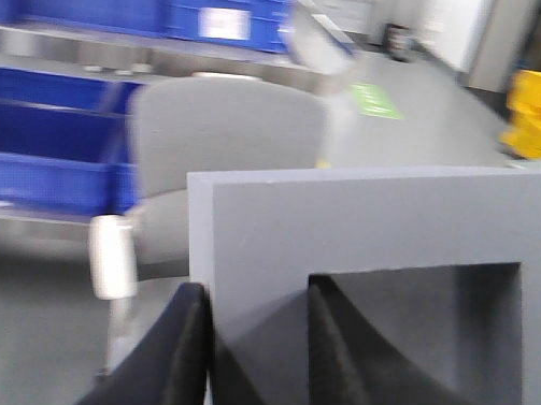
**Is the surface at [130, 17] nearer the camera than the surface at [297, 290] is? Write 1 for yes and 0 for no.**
0

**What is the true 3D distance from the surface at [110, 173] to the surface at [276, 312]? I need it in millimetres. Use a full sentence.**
Between the surface at [110, 173] and the surface at [276, 312], the distance is 1334 millimeters.

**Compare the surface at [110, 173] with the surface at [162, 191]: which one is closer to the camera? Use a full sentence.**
Comparing the surface at [110, 173] with the surface at [162, 191], the nearer to the camera is the surface at [162, 191].

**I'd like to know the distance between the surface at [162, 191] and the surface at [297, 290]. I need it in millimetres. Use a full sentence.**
The distance from the surface at [162, 191] to the surface at [297, 290] is 1056 millimeters.

